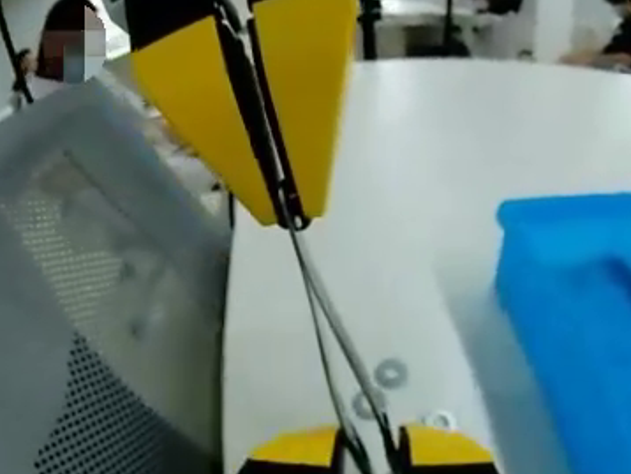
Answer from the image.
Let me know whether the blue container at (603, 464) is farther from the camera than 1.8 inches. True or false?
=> true
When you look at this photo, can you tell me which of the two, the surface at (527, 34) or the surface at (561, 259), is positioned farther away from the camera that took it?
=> the surface at (527, 34)
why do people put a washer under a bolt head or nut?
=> it spreads the clamping load over a wider area and helps protect the surface.
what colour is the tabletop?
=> the tabletop is white.
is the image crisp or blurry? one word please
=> blurry
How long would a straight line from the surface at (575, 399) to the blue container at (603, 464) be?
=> 1.3 inches
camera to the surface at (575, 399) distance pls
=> 4.4 inches
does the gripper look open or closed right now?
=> it looks closed, since the thin metal tips meet or cross each other.
